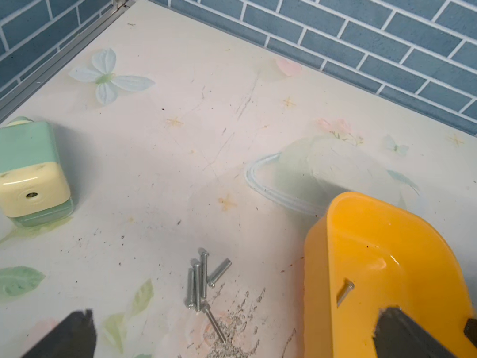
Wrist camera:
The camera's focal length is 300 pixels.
fingertips to the thin silver-grey metal screw at column 218, row 272 along approach axis	16 centimetres
lateral correction for the thin silver-grey metal screw at column 218, row 272	left
